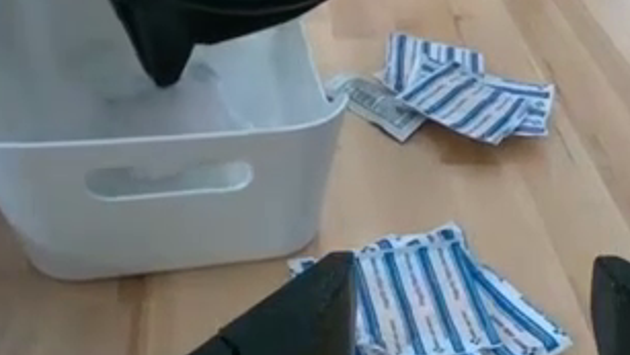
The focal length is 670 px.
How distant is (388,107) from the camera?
1.247ft

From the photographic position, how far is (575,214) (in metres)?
0.329

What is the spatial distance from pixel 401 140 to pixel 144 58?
13.7 cm

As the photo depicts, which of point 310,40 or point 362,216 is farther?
point 310,40

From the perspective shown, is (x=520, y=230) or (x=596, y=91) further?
(x=596, y=91)

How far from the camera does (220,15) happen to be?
0.232m

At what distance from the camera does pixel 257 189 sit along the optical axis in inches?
10.37

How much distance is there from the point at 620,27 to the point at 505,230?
250mm

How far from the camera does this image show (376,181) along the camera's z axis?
34.2cm

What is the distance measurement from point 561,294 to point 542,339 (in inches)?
1.27

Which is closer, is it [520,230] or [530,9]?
[520,230]

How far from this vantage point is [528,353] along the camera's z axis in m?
0.265

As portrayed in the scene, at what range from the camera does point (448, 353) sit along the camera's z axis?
0.864 ft

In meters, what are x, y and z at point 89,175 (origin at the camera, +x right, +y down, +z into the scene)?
(-0.077, -0.001, 0.247)

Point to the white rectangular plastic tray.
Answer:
[148,181]

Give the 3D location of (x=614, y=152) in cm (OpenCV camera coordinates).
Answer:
(17.5, -1.4, 36.7)

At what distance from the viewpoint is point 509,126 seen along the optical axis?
365 mm

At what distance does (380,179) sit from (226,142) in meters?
0.122
